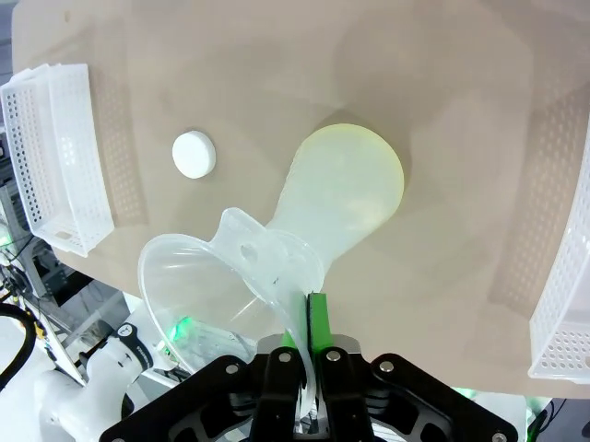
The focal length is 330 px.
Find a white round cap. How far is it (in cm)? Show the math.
Location: (194, 151)
Opposite edges: (186, 132), (201, 176)
Size in the image = sqrt((201 - 186)^2 + (176 - 132)^2) = 46 px
Real size: about 5.2 cm
Depth = focal length * real size / size in the image = 330 * 5.2 / 46 = 37.3 cm
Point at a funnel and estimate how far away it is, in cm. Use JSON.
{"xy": [222, 294], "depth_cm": 15.7}
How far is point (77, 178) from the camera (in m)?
0.40
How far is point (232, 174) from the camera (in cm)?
36.0
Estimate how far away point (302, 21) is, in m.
0.26
